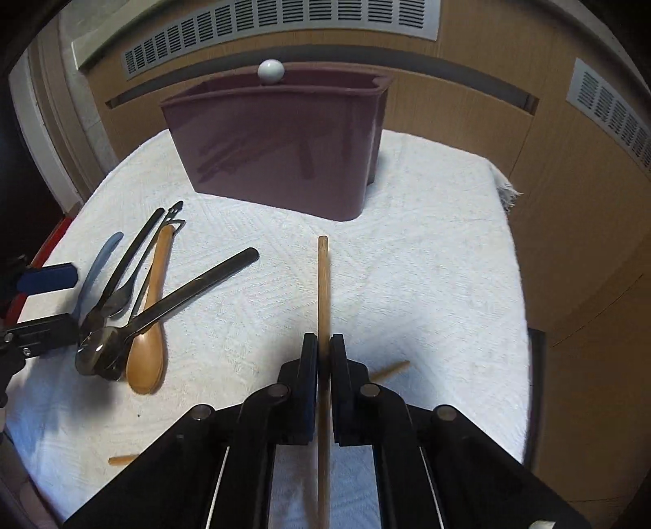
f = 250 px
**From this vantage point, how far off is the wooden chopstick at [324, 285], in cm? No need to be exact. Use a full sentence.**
The camera sees the wooden chopstick at [324, 285] at a depth of 15 centimeters.

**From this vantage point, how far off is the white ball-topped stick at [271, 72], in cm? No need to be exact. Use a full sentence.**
The camera sees the white ball-topped stick at [271, 72] at a depth of 14 centimeters.

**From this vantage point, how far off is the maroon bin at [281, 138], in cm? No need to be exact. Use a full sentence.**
The camera sees the maroon bin at [281, 138] at a depth of 14 centimeters.

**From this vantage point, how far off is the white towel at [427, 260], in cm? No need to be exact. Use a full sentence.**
The camera sees the white towel at [427, 260] at a depth of 17 centimeters.

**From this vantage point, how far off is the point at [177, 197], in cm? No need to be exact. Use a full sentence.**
The camera sees the point at [177, 197] at a depth of 22 centimeters.

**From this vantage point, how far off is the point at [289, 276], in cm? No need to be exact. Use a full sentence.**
The camera sees the point at [289, 276] at a depth of 16 centimeters.

